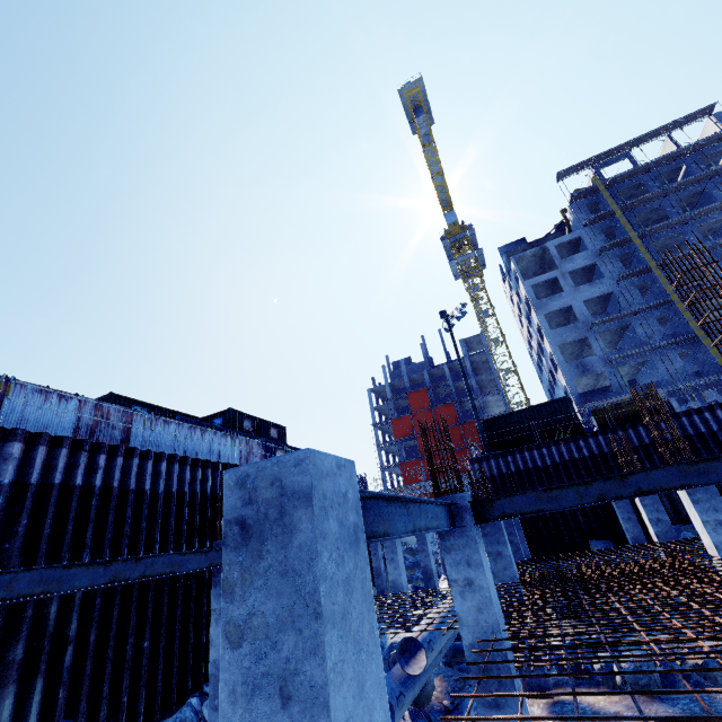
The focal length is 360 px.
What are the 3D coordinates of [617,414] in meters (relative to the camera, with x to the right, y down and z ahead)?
(15.74, 3.29, 22.14)

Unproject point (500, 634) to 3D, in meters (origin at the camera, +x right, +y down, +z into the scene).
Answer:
(2.05, 4.03, 5.32)

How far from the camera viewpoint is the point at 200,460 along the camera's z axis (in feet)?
44.0

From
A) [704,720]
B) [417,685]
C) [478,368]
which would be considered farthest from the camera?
[478,368]

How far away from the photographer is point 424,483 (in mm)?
30219

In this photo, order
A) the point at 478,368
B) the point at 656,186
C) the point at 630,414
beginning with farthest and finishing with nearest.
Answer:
the point at 478,368, the point at 656,186, the point at 630,414

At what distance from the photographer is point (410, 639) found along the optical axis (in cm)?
856

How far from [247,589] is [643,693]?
3.58 metres

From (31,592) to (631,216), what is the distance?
172 feet

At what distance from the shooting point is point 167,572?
6488 millimetres

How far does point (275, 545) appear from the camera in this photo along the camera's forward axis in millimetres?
1888

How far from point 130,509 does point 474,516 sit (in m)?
9.87

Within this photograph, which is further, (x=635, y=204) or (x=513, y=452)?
(x=635, y=204)

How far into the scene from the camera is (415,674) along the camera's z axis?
24.8 ft

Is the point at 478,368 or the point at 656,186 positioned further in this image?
the point at 478,368

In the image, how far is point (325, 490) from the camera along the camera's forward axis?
2.04 metres

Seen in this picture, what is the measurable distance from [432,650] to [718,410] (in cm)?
2036

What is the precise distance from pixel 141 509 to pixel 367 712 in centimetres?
1165

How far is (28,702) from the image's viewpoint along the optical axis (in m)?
7.52

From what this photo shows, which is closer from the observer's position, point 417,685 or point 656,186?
point 417,685

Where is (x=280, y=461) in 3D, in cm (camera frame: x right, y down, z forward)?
(-46, 58, 206)

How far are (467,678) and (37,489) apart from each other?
10.3 metres

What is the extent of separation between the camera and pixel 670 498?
60.0ft
